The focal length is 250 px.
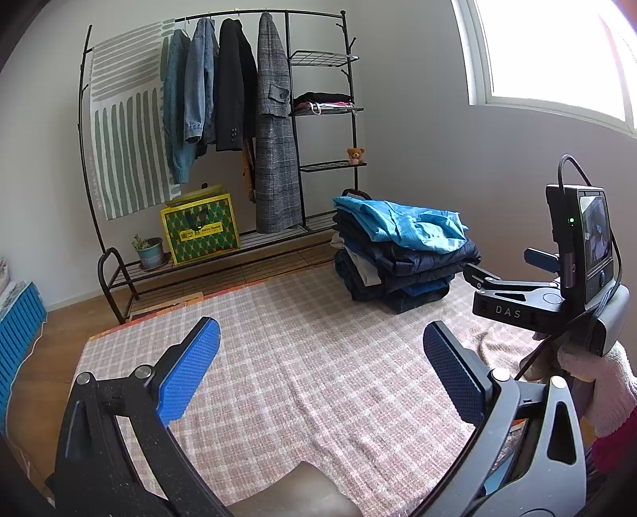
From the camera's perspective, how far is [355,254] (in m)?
0.59

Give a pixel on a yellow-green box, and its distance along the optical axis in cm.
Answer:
[200, 230], 101.2 cm

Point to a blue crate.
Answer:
[15,330]

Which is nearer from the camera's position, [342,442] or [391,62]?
[342,442]

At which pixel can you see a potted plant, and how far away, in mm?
[149, 250], 972 mm

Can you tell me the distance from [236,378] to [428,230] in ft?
1.65

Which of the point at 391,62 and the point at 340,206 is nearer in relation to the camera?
the point at 340,206

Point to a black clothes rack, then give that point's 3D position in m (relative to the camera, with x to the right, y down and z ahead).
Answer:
[288,79], at (-0.118, -0.691, 0.804)

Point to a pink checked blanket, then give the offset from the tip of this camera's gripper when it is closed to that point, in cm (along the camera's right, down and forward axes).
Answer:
[318, 358], offset (0.1, 16.6, 30.4)

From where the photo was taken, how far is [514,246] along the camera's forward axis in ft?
2.93

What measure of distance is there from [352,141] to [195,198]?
1.15 metres

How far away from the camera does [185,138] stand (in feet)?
2.25

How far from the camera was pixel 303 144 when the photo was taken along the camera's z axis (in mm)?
1531

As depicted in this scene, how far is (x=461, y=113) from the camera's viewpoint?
0.96 metres

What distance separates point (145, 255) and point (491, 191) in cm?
170.3

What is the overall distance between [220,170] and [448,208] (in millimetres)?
1290

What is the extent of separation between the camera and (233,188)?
50.92 inches

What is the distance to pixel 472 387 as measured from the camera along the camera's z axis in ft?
0.20

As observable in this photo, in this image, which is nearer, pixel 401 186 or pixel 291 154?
pixel 291 154

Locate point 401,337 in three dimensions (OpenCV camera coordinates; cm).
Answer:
(17.0, 17.5, 46.0)

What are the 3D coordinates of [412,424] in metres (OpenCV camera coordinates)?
(0.142, 0.261, 0.284)

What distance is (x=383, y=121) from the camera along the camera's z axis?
149.8 cm
